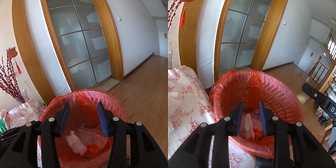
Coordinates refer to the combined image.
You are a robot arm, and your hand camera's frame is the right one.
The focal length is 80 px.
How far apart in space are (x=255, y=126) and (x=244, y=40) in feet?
4.24

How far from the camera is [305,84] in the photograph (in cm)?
13.3

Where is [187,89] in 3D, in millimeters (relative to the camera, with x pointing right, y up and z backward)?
(-187, -16, -175)

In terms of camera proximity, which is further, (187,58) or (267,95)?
(187,58)

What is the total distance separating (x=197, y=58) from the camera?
59.4cm

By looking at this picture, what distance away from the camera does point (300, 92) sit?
169.7 cm

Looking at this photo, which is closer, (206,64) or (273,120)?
(273,120)

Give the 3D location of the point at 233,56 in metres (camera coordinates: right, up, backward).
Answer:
(-0.325, 0.468, -1.299)

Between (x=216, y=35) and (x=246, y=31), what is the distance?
2.312 feet

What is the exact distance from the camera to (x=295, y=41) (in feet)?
6.66

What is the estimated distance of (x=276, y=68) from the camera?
89.49 inches

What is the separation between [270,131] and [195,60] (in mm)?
793

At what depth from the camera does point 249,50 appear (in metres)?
1.45

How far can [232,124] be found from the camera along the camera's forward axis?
71 millimetres

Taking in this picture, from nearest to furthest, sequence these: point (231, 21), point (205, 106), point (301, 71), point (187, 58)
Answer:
1. point (205, 106)
2. point (187, 58)
3. point (231, 21)
4. point (301, 71)

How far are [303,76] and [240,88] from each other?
3.31 metres

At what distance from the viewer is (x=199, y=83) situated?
8.63 inches

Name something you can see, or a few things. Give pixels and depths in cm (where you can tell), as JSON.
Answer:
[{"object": "white plastic scrap", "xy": [249, 124]}, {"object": "red-lined waste basket", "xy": [284, 95], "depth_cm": 30.8}, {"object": "flowered tablecloth", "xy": [183, 98], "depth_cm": 15.1}]
